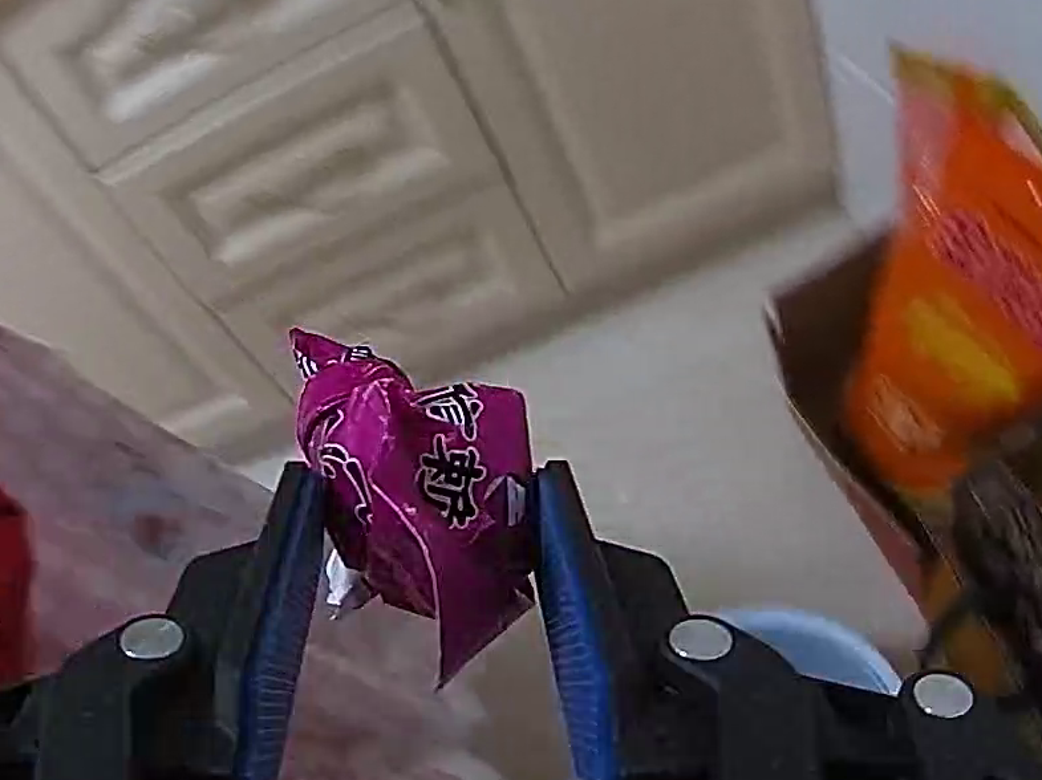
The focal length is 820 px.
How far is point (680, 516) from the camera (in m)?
0.89
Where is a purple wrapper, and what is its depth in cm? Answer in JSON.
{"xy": [425, 471], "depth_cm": 11.4}
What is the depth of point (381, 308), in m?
1.05
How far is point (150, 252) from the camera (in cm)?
94.9
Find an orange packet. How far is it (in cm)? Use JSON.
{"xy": [1001, 297], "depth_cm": 54.9}
